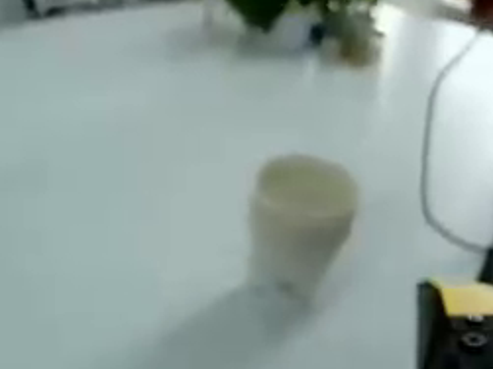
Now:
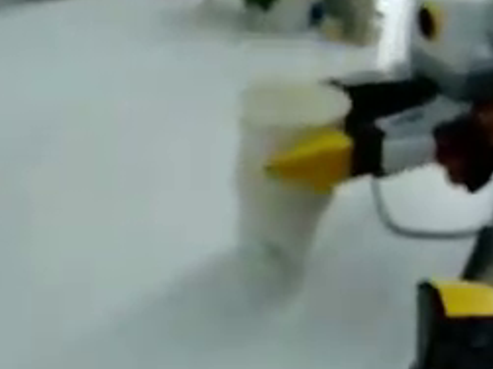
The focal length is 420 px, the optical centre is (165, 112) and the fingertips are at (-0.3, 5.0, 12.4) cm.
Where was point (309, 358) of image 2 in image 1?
out of view
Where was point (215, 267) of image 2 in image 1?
[224, 297]
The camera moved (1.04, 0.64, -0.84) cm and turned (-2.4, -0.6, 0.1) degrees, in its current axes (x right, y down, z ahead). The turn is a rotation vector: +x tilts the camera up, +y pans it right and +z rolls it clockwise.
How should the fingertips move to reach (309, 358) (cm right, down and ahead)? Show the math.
Same point in image 1: out of view, so can't triangulate
Depth ≈ 24.7 cm
Right of the camera ≈ 10.1 cm
Down from the camera ≈ 17.3 cm
From the fingertips = (right, down, depth) - fingertips = (10.1, 17.3, 24.7) - (-0.3, 5.0, 12.4) = (10.4, 12.3, 12.3) cm
Between the fingers? no
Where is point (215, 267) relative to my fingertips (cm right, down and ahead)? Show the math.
Same point in image 1: (224, 297)
Lens distortion: too large to triangulate
Depth ≈ 33.2 cm
Right of the camera ≈ 4.1 cm
Down from the camera ≈ 12.9 cm
From the fingertips = (right, down, depth) - fingertips = (4.1, 12.9, 33.2) - (-0.3, 5.0, 12.4) = (4.4, 7.9, 20.8) cm
Between the fingers? no
